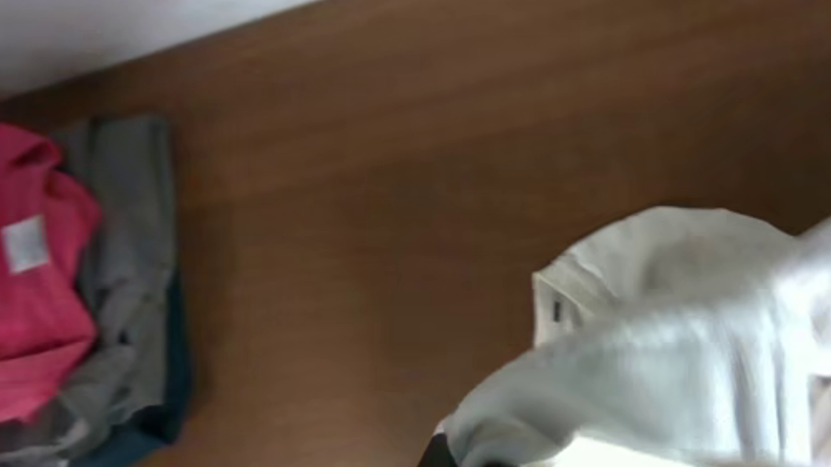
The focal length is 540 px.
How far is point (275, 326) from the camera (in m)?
0.430
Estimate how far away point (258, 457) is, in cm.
42.3
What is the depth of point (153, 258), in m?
0.402
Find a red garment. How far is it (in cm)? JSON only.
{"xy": [20, 213], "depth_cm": 37.3}
